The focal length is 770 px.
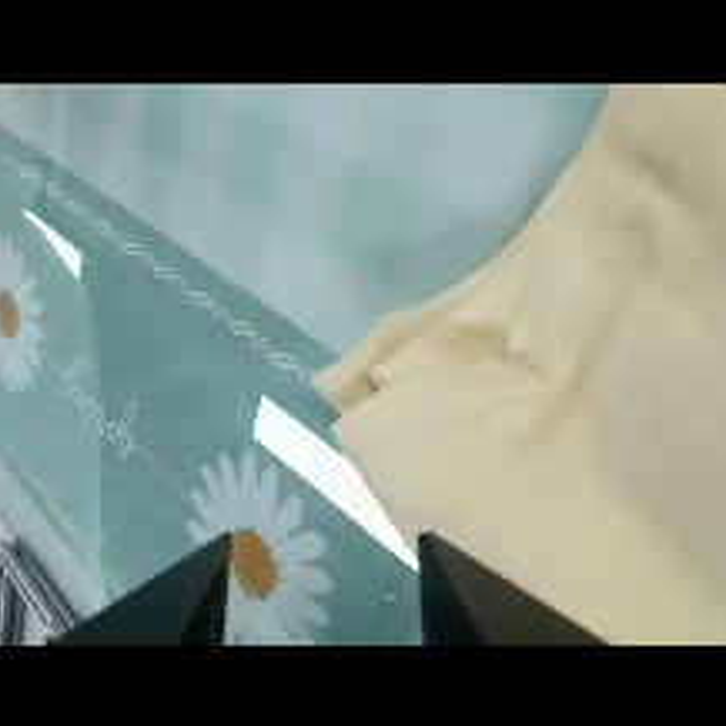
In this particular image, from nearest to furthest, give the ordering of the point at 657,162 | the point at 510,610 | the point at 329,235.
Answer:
the point at 510,610, the point at 657,162, the point at 329,235

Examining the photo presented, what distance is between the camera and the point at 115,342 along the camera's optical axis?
0.50 meters

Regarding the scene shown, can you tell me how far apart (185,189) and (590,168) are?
24.4 cm

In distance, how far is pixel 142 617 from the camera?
5.32 inches

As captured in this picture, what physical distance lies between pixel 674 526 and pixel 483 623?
124 mm

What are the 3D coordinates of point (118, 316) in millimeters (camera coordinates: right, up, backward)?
(-160, 31, -497)

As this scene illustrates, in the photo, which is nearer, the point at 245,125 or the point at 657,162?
the point at 657,162

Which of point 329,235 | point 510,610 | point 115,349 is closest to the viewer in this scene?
point 510,610

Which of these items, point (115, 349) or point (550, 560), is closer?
point (550, 560)

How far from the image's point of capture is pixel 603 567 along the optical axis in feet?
0.85

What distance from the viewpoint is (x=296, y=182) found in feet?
1.17

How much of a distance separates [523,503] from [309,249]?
153 millimetres

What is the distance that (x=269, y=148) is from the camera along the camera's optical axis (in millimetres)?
367

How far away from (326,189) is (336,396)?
0.301 ft

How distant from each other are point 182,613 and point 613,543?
0.17 m

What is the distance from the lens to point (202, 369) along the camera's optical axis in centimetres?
42.8

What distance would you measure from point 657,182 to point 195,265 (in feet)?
0.85

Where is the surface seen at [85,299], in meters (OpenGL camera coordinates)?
(-0.194, 0.045, -0.530)

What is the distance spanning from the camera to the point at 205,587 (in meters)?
0.16

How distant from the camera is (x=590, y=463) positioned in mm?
261

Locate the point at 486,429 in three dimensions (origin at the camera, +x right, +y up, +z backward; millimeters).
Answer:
(45, -25, -284)

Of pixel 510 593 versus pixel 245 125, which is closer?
pixel 510 593

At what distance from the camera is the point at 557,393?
26.7 centimetres
